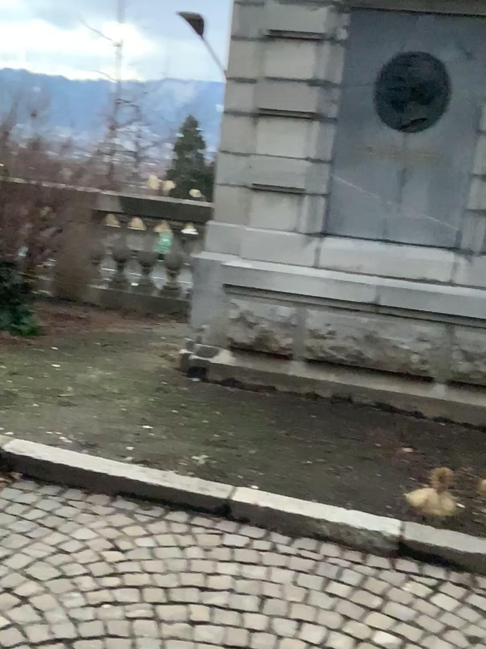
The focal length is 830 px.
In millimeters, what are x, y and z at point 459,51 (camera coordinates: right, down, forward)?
(1209, -1520, 4749)

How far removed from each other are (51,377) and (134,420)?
750 millimetres

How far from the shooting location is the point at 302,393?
494 cm

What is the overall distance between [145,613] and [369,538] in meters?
1.05

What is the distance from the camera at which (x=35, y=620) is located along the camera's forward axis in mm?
2534

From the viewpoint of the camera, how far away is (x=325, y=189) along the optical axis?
5004 mm

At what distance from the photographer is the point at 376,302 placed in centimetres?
489

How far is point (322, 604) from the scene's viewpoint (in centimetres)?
283

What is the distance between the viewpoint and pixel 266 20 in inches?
192

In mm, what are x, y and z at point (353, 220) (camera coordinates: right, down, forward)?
(660, -619, 5012)

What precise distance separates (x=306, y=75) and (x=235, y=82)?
0.42m

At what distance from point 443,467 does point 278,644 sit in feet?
5.05

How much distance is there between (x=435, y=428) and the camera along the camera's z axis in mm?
4565

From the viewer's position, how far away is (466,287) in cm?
482

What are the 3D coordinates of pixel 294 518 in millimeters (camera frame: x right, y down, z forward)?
(213, 800, 3375)

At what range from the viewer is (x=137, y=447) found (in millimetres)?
3899
